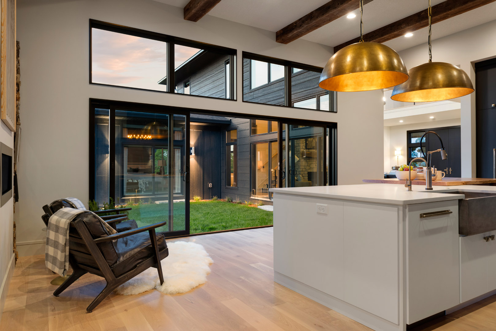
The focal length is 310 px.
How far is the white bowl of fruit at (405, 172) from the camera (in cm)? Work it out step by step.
Edges: (395, 172), (417, 172)
True size: about 26.2 cm
Size in pixels = 417 - 395 = 22 px
Distance = focal length * true size / size in pixels = 310 * 26.2 / 22 = 369.2 cm
